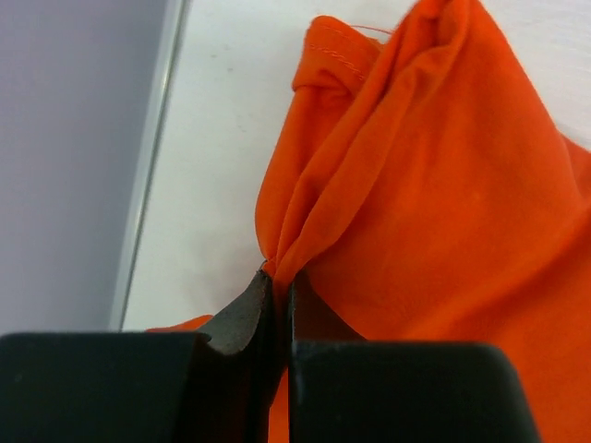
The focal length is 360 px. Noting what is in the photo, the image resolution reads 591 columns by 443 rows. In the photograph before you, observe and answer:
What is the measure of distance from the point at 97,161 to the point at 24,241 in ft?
0.21

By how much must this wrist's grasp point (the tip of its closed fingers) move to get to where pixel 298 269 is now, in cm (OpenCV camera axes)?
(0.7, -0.8, -1.5)

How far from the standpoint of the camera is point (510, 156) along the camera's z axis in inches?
5.18

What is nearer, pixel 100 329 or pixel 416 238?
pixel 416 238

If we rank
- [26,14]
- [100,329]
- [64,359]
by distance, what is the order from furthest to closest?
[100,329] > [26,14] > [64,359]

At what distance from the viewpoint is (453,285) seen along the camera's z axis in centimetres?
13.8

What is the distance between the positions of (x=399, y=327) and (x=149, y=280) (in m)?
0.16

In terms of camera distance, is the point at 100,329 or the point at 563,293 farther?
the point at 100,329

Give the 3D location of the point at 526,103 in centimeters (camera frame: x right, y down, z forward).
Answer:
(8.0, -4.3, 12.7)

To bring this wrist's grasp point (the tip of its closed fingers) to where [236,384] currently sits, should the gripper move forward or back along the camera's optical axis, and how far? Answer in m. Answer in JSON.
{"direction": "back", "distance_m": 0.098}

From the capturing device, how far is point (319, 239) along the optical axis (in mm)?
131

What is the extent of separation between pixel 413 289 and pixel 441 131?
0.06 m

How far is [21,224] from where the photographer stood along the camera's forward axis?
20.6 cm

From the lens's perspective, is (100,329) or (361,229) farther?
(100,329)

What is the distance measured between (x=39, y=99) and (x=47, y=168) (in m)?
0.04

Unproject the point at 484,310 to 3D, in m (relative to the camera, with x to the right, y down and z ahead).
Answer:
(0.070, 0.033, 0.138)

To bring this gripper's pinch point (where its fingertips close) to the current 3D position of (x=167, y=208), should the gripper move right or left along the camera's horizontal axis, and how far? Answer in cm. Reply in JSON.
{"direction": "left", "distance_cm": 7.1}

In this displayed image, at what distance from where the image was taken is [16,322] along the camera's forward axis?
0.746 ft

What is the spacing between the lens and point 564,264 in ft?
0.43

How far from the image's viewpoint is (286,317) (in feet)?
0.31

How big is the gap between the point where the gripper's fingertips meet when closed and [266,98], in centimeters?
9.3

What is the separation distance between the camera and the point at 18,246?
209mm

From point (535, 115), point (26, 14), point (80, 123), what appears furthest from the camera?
point (80, 123)

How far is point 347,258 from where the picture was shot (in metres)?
0.14

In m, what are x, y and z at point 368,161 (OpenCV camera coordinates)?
(0.024, -0.023, 0.131)

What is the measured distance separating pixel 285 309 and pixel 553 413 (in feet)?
0.40

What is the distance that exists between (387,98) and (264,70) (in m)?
0.07
